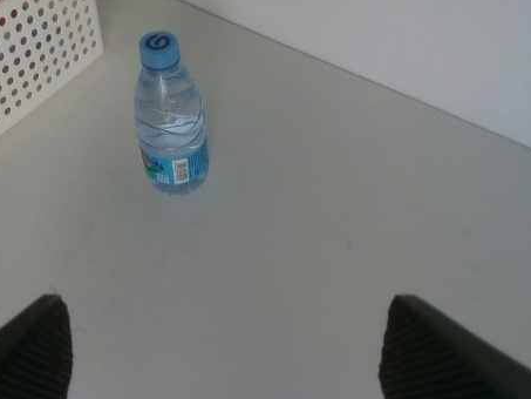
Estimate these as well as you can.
> Estimate how much forward motion is left before the fingertips draw even with the blue cap located at <158, 42>.
32.9 centimeters
> my fingertips and the blue-capped bottle located at <169, 108>: how far apart?
33.6 centimeters
> gripper axis vs the blue cap located at <158, 42>: inside 2 centimeters?
nope
